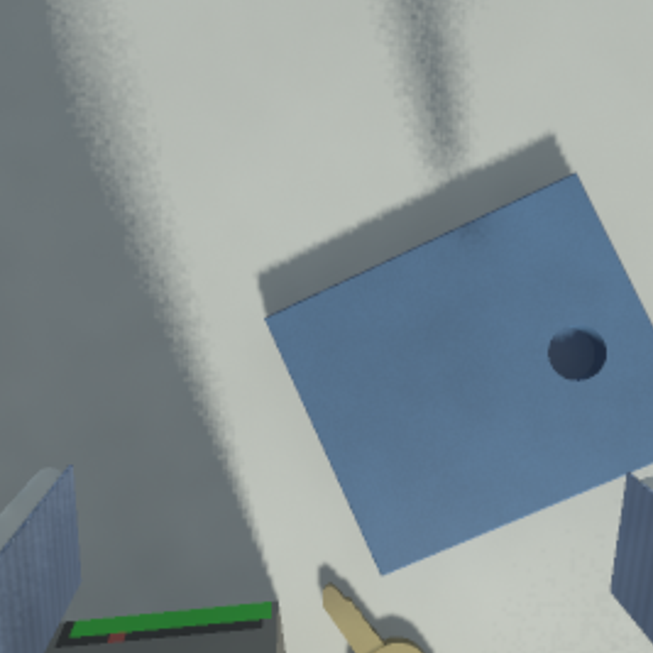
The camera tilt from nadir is 4°.
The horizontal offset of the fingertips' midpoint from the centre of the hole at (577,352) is 6.0 cm.
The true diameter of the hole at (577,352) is 1.3 cm.
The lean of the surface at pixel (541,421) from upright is 90°.
